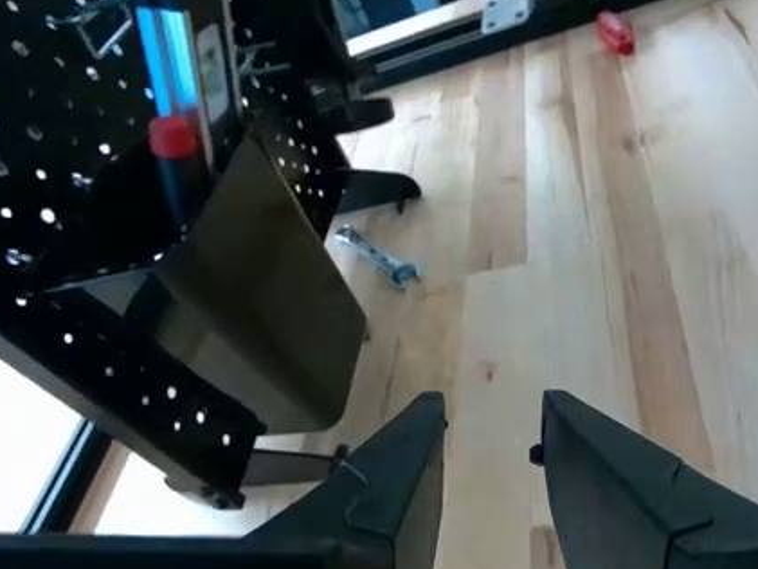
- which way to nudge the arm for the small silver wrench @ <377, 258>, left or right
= left
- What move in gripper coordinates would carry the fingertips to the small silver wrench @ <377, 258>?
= left by 6.6 centimeters, down by 5.8 centimeters and forward by 34.7 centimeters
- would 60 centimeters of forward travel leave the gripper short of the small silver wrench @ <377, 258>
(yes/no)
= no
